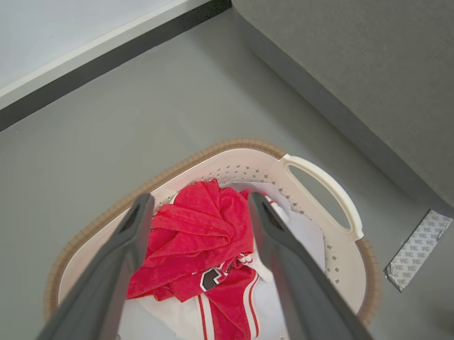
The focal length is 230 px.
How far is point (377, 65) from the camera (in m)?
0.274
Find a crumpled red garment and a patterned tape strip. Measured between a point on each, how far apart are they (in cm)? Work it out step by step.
Crumpled red garment: pixel (196, 237), depth ~ 26.9 cm
Patterned tape strip: pixel (418, 249), depth ~ 37.8 cm
Gap across the image ~ 38.0 cm
Depth gap = 37.8 - 26.9 = 10.9 cm
Straight-line distance = sqrt(gap across the image**2 + depth gap**2) = sqrt(38.0**2 + 10.9**2) = 39.5 cm
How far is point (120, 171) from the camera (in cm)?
40.8
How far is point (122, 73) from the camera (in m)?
0.488
